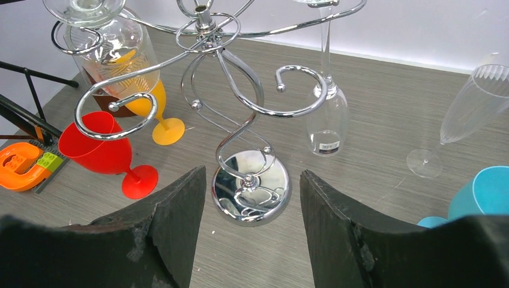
Input: Please say if the champagne flute @ [481, 101] is on the left or right of the tool.
Output: right
Input: Relative to the gripper, how far over to the left or right is the blue cup? Answer in centimetres. Number only. Positive means right.
Output: 28.8
Input: In the direction the gripper is pointing, how far off is the champagne flute @ [481, 101]? Answer in centimetres. Number only.
Output: 15.3
